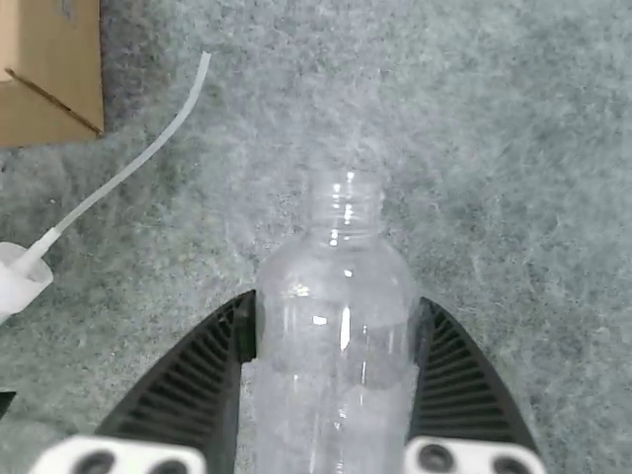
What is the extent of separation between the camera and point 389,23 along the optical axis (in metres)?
0.186

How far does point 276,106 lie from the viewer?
0.182 metres

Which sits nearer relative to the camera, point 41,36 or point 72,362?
point 41,36

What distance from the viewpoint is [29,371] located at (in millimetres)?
173

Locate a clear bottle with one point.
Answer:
(348,212)

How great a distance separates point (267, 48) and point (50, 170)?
101mm

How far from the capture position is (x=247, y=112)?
0.598ft

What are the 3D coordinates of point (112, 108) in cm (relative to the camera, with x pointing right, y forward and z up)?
(-8.8, 18.3, 5.3)

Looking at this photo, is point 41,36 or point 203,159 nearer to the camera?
point 41,36

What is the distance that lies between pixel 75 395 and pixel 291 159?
125mm

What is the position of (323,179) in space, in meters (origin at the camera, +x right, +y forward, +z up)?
(-0.001, 0.179, 0.024)

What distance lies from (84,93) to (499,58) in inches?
6.38

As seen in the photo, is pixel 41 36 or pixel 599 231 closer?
pixel 41 36

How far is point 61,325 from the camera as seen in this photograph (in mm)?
175

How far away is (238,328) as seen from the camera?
0.119 metres

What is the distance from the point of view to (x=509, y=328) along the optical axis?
0.172 metres

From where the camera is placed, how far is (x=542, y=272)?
6.84 inches
